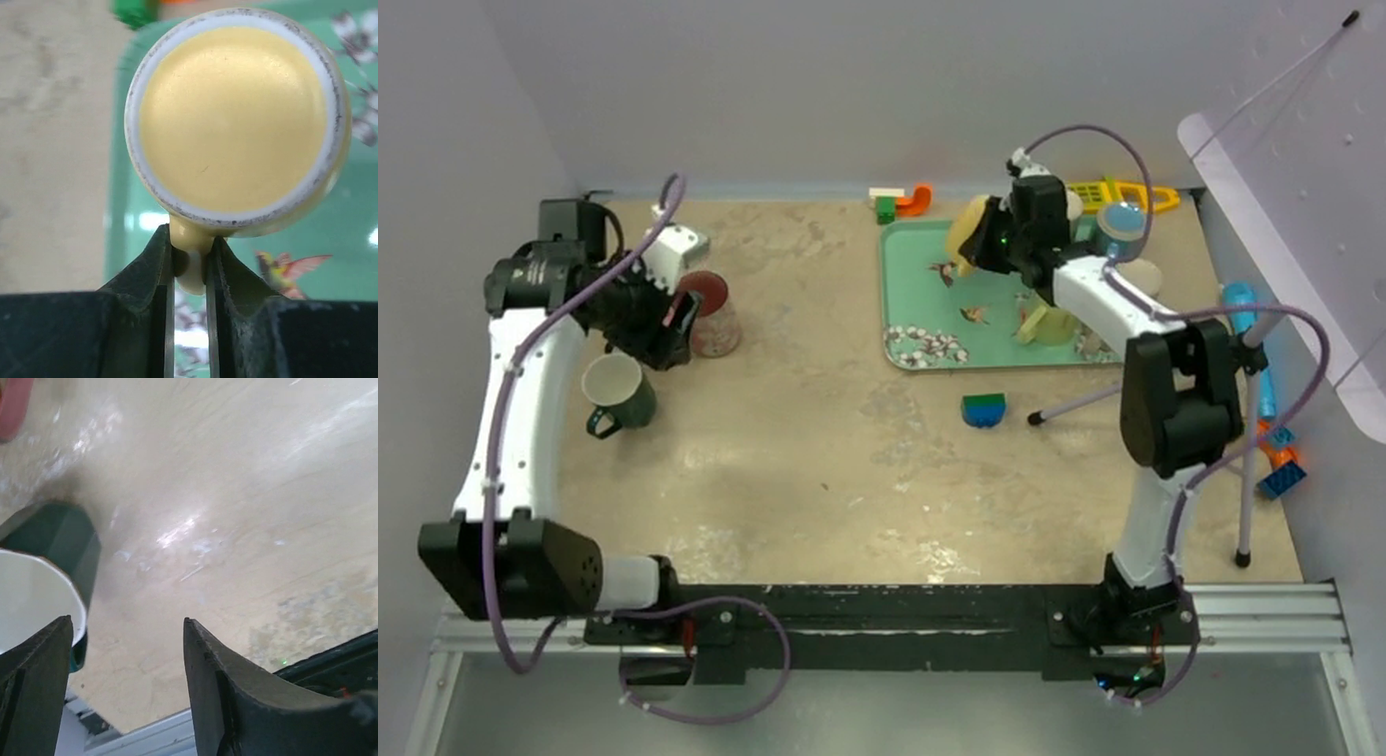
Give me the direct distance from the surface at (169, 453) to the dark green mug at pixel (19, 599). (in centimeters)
about 15.4 centimetres
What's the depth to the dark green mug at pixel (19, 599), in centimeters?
about 19.6 centimetres
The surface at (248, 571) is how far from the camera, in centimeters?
about 31.9 centimetres
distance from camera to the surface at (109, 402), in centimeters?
about 23.9 centimetres
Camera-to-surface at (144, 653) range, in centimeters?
about 36.3 centimetres
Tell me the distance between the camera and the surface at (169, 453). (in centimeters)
about 26.1 centimetres
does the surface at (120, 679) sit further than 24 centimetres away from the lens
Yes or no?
yes
